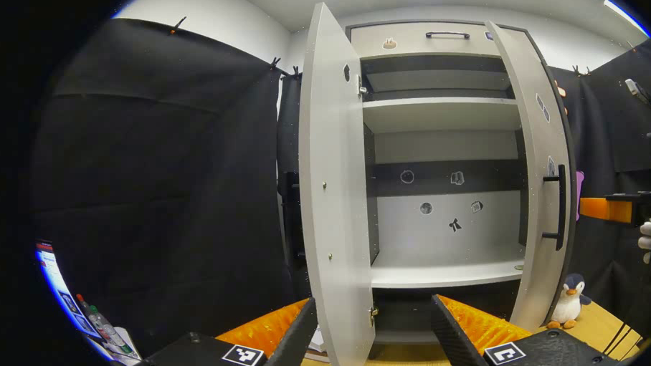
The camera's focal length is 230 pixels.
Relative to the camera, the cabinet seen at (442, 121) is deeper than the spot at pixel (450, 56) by 128 millimeters.
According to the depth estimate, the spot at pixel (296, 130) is 1171 millimeters from the camera.
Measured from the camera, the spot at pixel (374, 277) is 468 millimeters away.
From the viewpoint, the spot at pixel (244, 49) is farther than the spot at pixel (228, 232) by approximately 416 millimeters.
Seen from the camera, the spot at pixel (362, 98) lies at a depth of 486 millimeters.
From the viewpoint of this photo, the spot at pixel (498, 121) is 487 millimeters away.
